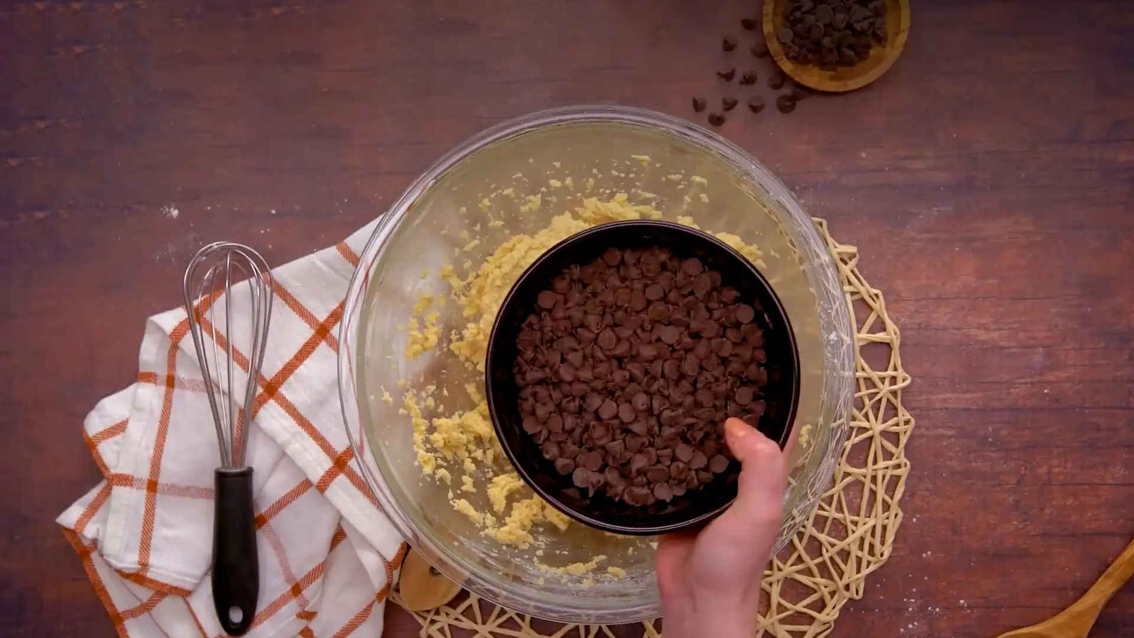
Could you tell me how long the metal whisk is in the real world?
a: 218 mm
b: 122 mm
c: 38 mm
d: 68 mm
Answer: a: 218 mm
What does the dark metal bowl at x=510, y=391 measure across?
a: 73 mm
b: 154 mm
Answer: b: 154 mm
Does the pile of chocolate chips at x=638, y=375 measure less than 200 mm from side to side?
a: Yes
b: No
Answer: a: Yes
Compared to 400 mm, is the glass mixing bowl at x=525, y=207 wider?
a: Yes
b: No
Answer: b: No
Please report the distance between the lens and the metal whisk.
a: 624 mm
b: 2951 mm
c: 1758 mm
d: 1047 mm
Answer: a: 624 mm
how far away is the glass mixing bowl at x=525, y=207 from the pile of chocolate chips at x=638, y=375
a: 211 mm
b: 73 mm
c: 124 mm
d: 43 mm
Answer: c: 124 mm
